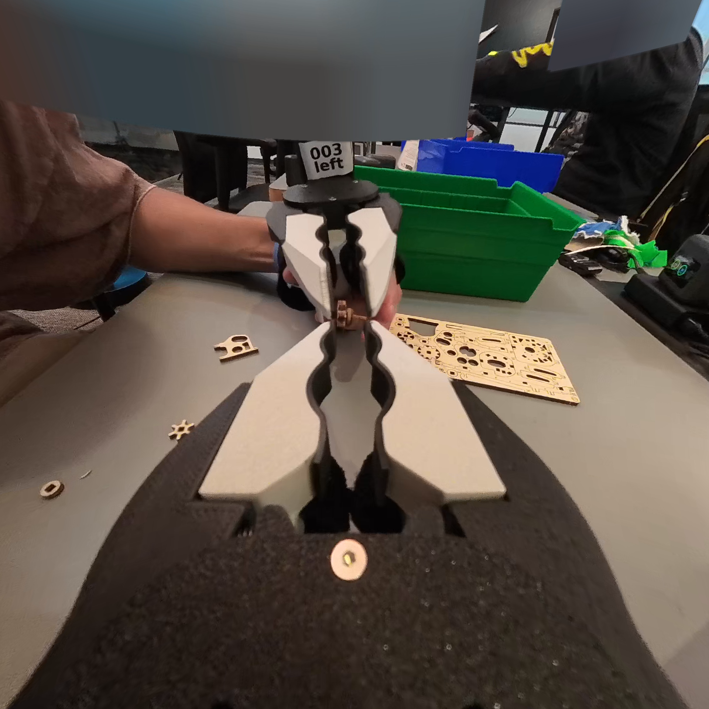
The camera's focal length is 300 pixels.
Could you estimate how far pixel <392, 393> is from the camera? In cm, please. Digits only.

9.2

Work out how far pixel <80, 467> is from pixel <232, 495>. In cm, please. Digits only.

18.2

Compared with pixel <583, 322>, is pixel <527, 176> closer to the camera? Yes or no?

No

